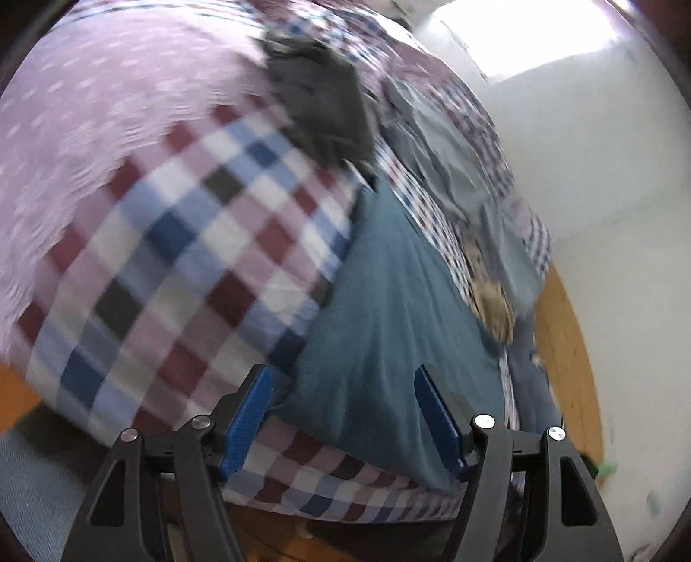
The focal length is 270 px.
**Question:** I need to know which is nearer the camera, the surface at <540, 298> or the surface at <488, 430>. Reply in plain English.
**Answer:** Depth-wise, of the surface at <540, 298> and the surface at <488, 430>, the nearer is the surface at <488, 430>.

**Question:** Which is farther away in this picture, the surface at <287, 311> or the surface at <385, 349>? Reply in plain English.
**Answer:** Of the surface at <287, 311> and the surface at <385, 349>, the camera is farther from the surface at <385, 349>.

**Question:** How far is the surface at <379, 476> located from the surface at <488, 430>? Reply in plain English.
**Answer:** A straight line from the surface at <379, 476> to the surface at <488, 430> would be 18.1 centimeters long.

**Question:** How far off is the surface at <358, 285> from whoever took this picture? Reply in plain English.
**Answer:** The surface at <358, 285> sits 18.6 centimeters from the camera.

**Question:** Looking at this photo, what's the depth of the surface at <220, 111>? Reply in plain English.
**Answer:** The surface at <220, 111> sits 14.6 centimeters from the camera.

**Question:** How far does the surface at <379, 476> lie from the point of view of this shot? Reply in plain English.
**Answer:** The camera sees the surface at <379, 476> at a depth of 20.2 centimeters.

